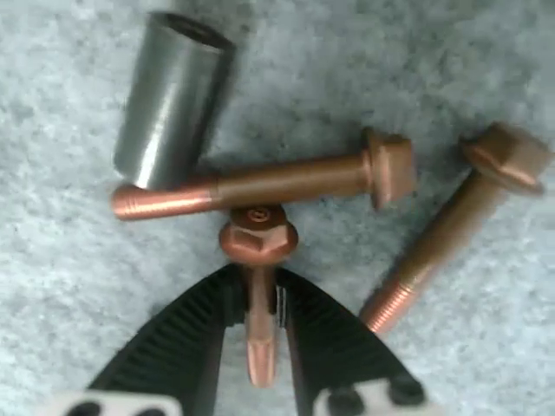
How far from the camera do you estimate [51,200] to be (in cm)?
10.9

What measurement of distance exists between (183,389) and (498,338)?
0.108m

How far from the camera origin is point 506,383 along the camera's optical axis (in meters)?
0.145

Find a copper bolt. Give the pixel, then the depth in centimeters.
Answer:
[257,243], 9.3 centimeters

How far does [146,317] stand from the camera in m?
0.132

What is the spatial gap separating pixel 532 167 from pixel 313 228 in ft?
0.177

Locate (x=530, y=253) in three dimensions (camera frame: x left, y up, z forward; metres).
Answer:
(-0.074, -0.013, 0.114)

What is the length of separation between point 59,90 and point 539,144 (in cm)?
11.0

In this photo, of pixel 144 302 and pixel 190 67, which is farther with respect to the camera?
pixel 144 302

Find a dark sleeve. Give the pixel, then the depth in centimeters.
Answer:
(174,97), 7.8 centimeters

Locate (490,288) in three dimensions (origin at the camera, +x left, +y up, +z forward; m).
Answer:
(-0.066, -0.025, 0.121)

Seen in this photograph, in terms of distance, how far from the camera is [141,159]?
3.33 inches

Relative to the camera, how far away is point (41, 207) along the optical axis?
110mm

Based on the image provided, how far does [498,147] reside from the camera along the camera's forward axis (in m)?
0.084

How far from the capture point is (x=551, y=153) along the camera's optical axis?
3.36 inches

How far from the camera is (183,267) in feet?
0.395

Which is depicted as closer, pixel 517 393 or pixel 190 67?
pixel 190 67

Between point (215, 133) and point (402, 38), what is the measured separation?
1.89 inches

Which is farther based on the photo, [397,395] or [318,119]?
[318,119]
